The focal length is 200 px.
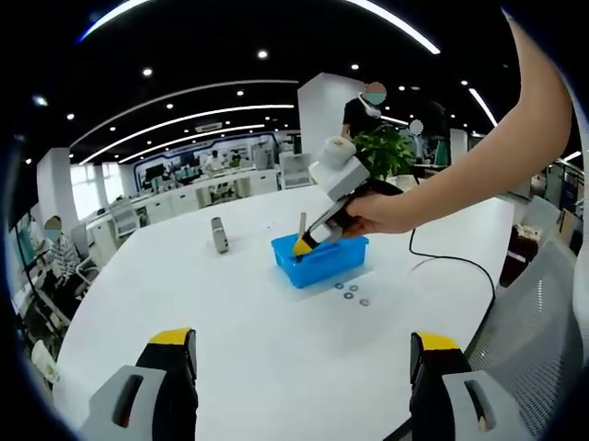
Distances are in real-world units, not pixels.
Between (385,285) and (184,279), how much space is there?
0.42 m

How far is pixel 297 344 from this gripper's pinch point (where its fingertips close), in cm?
13.9

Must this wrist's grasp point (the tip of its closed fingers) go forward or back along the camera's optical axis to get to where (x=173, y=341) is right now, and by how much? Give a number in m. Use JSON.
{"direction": "back", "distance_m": 0.046}

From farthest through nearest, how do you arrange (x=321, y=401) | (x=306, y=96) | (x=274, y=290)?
(x=306, y=96) > (x=274, y=290) > (x=321, y=401)

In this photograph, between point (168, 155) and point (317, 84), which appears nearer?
point (317, 84)

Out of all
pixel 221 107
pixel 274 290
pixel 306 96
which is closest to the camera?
pixel 274 290

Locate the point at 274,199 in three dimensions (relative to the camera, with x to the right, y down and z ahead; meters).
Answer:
(-0.158, -0.197, 0.959)

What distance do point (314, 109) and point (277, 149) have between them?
7.515 ft

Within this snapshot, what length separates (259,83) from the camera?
9.206 ft

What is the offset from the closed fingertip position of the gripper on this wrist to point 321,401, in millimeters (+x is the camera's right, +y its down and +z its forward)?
(13, 114, 36)

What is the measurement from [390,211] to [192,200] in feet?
8.56

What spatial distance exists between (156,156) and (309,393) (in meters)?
6.16

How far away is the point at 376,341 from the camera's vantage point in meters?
0.22

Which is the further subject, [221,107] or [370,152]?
[221,107]

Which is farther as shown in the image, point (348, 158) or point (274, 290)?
point (274, 290)

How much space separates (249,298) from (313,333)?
0.13 meters

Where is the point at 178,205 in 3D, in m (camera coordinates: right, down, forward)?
(-1.692, -0.445, 2.145)

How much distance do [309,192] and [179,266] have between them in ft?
2.60

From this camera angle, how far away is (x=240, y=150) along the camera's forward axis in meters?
4.68

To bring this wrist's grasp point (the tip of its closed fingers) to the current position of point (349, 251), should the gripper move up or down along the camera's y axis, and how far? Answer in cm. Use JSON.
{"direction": "up", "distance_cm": 3.6}

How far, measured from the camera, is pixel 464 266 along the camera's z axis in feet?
1.06

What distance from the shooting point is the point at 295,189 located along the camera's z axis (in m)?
1.15

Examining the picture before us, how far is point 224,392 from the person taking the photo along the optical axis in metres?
0.16

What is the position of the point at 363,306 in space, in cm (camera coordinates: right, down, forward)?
(9.0, 10.5, 28.0)

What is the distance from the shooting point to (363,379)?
0.559ft

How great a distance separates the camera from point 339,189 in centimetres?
24.7

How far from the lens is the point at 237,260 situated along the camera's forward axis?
437 millimetres
